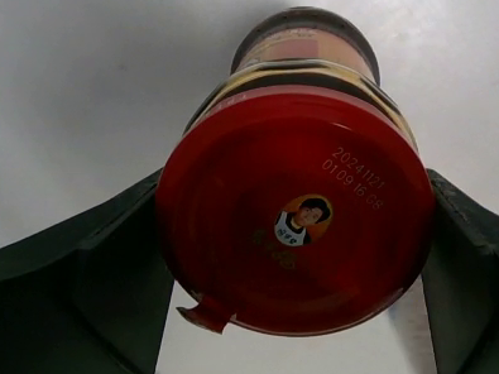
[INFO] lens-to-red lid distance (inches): 4.3
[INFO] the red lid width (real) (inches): 2.5
